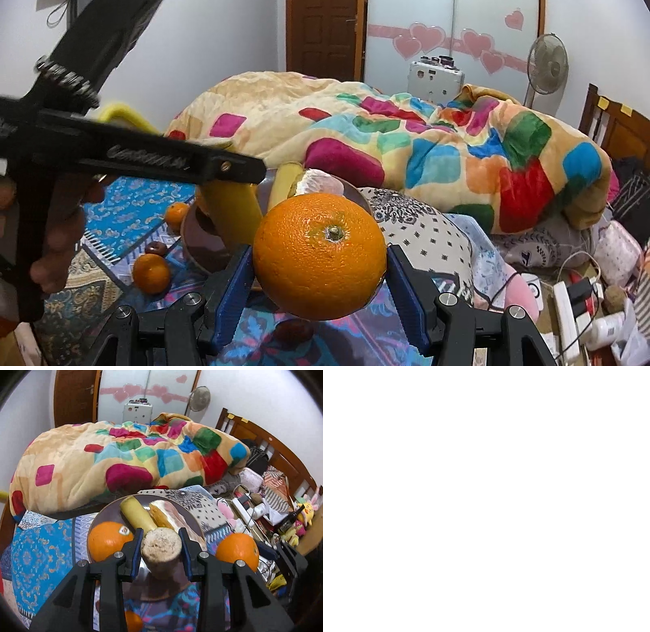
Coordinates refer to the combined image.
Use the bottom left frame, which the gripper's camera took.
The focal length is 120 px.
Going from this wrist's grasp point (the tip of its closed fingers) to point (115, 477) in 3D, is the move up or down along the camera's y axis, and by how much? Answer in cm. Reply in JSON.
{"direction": "up", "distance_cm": 9.9}

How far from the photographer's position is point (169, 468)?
47.6 cm

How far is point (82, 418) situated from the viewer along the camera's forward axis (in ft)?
5.132

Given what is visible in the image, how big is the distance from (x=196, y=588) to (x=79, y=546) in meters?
0.208

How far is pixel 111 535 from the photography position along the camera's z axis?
0.137 metres

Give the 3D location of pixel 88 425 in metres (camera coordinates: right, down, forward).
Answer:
(-0.489, -0.495, 0.605)

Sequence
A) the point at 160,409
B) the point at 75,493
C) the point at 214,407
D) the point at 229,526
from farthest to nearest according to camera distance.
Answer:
1. the point at 160,409
2. the point at 214,407
3. the point at 75,493
4. the point at 229,526

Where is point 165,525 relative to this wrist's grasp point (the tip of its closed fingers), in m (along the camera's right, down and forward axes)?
(0.005, 0.001, 0.039)

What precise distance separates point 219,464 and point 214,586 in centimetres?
55.8

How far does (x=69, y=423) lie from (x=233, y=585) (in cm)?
274.7

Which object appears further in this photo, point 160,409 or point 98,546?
point 160,409

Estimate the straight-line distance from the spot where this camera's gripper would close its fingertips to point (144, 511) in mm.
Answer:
77

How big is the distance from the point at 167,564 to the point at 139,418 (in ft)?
5.318

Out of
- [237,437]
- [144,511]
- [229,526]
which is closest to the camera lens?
[144,511]

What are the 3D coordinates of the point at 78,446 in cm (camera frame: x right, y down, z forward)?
(-37.0, -23.7, 41.5)

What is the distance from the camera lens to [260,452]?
0.755 metres

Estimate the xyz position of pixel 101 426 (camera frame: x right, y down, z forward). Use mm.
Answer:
(-390, -469, 627)

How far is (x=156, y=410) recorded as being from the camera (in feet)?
5.146

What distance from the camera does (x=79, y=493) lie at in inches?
12.44

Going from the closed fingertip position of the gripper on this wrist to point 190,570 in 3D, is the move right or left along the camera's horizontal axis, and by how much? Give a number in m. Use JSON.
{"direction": "right", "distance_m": 0.018}

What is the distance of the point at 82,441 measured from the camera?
46.0 centimetres

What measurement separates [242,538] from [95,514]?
252 mm

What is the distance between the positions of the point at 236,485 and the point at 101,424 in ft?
3.122

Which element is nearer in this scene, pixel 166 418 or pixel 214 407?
pixel 166 418

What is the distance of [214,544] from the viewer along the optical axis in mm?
215

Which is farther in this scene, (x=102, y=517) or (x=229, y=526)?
(x=229, y=526)

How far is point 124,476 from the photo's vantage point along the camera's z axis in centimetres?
34.4
